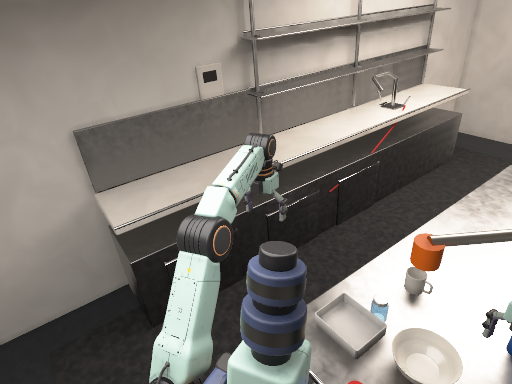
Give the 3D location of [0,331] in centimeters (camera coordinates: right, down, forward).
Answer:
(-183.1, 100.0, 240.0)

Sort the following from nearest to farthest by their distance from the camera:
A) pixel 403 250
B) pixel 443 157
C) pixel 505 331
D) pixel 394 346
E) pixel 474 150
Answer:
1. pixel 394 346
2. pixel 505 331
3. pixel 403 250
4. pixel 443 157
5. pixel 474 150

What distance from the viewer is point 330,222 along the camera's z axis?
3.278m

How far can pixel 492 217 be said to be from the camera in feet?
6.236

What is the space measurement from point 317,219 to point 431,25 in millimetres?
2771

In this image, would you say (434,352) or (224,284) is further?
(224,284)

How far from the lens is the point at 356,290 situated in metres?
1.515

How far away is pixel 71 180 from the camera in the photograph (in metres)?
2.303

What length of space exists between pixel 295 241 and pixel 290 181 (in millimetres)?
557

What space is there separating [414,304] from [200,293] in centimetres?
112.2

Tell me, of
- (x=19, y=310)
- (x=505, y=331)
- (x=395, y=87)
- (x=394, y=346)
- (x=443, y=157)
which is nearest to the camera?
(x=394, y=346)

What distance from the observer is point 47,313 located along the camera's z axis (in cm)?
255.5

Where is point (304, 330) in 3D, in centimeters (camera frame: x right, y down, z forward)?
(6.6, 18.7, 45.3)

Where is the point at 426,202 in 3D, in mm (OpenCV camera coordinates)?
(1820, 112, 3574)

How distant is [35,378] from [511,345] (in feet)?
8.664

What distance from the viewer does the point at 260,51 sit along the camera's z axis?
2797 millimetres

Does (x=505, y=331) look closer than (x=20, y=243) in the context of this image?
Yes

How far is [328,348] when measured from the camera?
1279 mm

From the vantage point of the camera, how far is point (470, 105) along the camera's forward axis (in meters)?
4.947

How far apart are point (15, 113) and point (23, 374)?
1696 mm

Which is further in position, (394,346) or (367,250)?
(367,250)

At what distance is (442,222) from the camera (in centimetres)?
189.6

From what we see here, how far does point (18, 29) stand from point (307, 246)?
259.5cm
